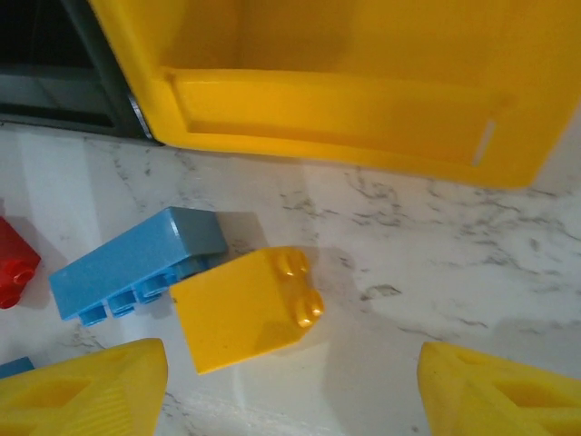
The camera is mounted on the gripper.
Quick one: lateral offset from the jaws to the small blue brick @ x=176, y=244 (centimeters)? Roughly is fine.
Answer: 4 cm to the left or so.
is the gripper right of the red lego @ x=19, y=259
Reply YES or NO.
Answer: YES
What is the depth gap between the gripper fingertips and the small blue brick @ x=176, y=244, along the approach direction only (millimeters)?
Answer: 41 mm along the approach axis.
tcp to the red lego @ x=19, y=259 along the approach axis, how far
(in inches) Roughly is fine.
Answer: 3 in ahead.
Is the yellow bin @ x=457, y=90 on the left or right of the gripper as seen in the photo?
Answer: The yellow bin @ x=457, y=90? right.
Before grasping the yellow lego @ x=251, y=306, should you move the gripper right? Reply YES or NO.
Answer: NO
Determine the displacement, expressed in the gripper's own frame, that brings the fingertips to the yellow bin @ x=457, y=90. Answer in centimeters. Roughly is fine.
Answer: Shift 4 cm to the right, 6 cm up and 2 cm forward.
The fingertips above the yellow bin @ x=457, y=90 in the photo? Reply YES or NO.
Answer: NO.
